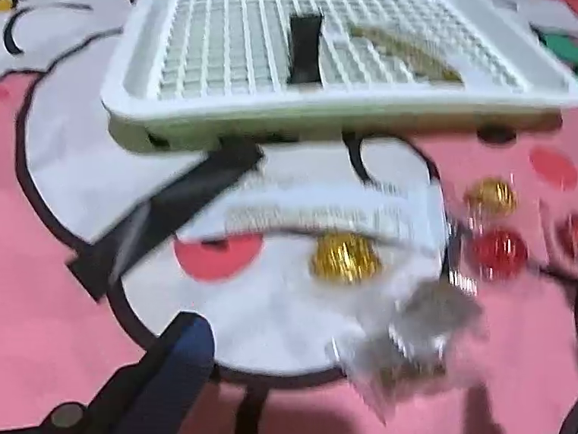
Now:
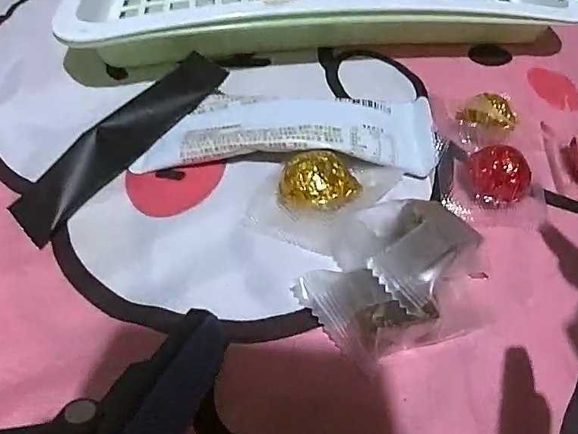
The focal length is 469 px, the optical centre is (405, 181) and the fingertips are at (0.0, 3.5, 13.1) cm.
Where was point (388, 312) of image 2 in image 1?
[404, 370]
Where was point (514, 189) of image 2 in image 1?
[512, 265]
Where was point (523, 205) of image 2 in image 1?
[520, 278]
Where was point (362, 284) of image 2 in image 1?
[384, 347]
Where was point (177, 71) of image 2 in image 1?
[218, 150]
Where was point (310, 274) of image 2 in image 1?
[340, 337]
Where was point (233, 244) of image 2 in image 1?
[272, 309]
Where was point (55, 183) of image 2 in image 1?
[110, 246]
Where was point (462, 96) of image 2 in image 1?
[470, 178]
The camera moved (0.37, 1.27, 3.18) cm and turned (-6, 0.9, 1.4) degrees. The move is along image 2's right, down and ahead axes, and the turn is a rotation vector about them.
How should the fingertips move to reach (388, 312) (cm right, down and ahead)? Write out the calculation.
Match in image 1: (404, 370)
Lens distortion: too large to triangulate
Depth by eye ~ 13.3 cm
Right of the camera = (x - centre x) * depth / focal length = (388 - 405) * 13.3 / 469 = -0.5 cm
Down from the camera = (y - centre y) * depth / focal length = (312 - 181) * 13.3 / 469 = 3.7 cm
From the fingertips = (right, down, depth) - fingertips = (-0.5, 3.7, 13.3) - (0.0, 3.5, 13.1) = (-0.5, 0.2, 0.2) cm
Is that point where the fingertips would close? yes
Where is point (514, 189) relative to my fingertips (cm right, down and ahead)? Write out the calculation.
Match in image 1: (512, 265)
Lens distortion: too large to triangulate
Depth by eye ~ 18.5 cm
Right of the camera = (x - centre x) * depth / focal length = (514 - 405) * 18.5 / 469 = 4.3 cm
Down from the camera = (y - centre y) * depth / focal length = (189 - 181) * 18.5 / 469 = 0.3 cm
From the fingertips = (right, down, depth) - fingertips = (4.3, 0.3, 18.5) - (0.0, 3.5, 13.1) = (4.3, -3.2, 5.4) cm
Is that point where the fingertips would close? no
